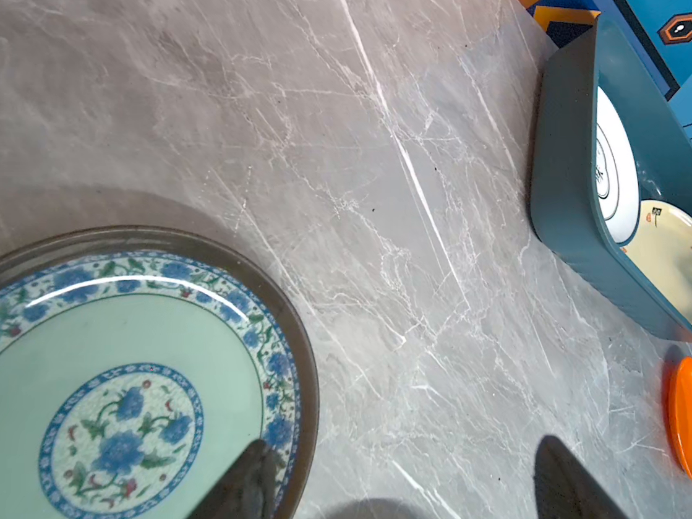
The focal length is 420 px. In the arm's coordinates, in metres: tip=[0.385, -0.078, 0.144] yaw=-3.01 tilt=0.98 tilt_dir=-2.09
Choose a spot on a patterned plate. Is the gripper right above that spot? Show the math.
Patterned plate: at (76, 387)
Where the gripper would land: (209, 405)
Gap right in the image: about -0.049 m
Gap up in the image: about 0.011 m
Image right, in the arm's axes = (cos(yaw), sin(yaw)) = (cos(-3.01), sin(-3.01)) = (-0.991, -0.131)
Image up, in the arm's axes = (-sin(yaw), cos(yaw)) = (0.131, -0.991)
Move = gap right * image right + gap up * image up = -0.049 * (-0.991, -0.131) + 0.011 * (0.131, -0.991) = (0.050, -0.004) m
Goal = tip + move = (0.385, -0.078) + (0.050, -0.004) = (0.435, -0.082) m
Length of the move = sqrt(0.050^2 + (-0.004)^2) = 0.050 m
Lined up (within 0.02 m)? 0.050 >= 0.02, so no
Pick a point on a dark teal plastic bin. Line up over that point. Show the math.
Dark teal plastic bin: at (596, 62)
Where the gripper would land: (209, 405)
Gap right in the image: about 0.275 m
Gap up in the image: about 0.247 m
Image right, in the arm's axes = (cos(yaw), sin(yaw)) = (cos(-3.01), sin(-3.01)) = (-0.991, -0.131)
Image up, in the arm's axes = (-sin(yaw), cos(yaw)) = (0.131, -0.991)
Move = gap right * image right + gap up * image up = 0.275 * (-0.991, -0.131) + 0.247 * (0.131, -0.991) = (-0.240, -0.281) m
Goal = tip + move = (0.385, -0.078) + (-0.240, -0.281) = (0.145, -0.359) m
Length of the move = sqrt((-0.240)^2 + (-0.281)^2) = 0.370 m
Lined up already (within 0.02 m)? 0.370 >= 0.02, so no
